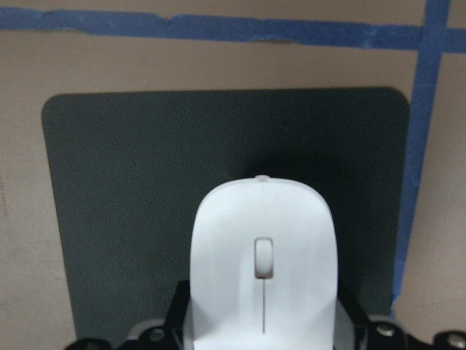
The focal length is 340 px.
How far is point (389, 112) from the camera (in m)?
0.150
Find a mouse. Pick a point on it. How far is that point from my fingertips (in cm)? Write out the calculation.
Where the fingertips would meet: at (259, 297), depth ≈ 16.0 cm
Mouse: at (264, 266), depth ≈ 13.4 cm
Forward = object depth - fingertip depth = 13.4 - 16.0 = -2.6 cm
Right of the fingertips ≈ 0.0 cm
Down from the fingertips ≈ -2.2 cm
Distance = √(forward² + right² + down²) = √((-2.6)² + 0.0² + (-2.2)²) = 3.4 cm
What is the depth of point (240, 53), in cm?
14.6
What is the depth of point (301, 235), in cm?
13.3
